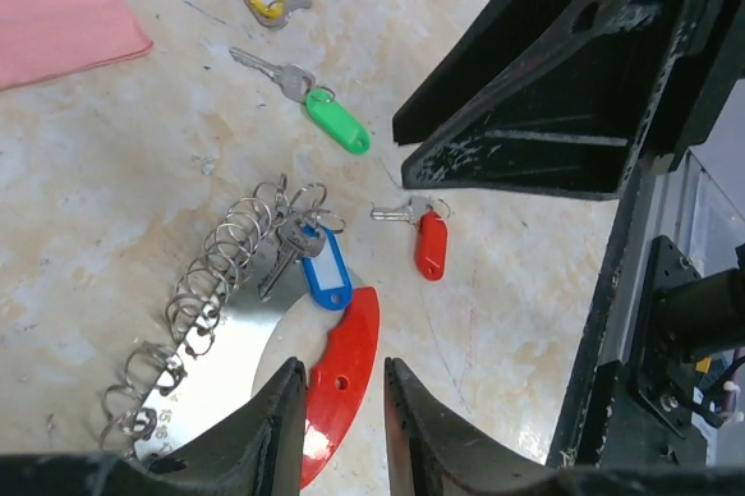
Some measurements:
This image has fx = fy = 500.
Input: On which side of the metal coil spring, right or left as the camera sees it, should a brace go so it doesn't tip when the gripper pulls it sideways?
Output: right
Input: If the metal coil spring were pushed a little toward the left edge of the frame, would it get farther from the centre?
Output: yes
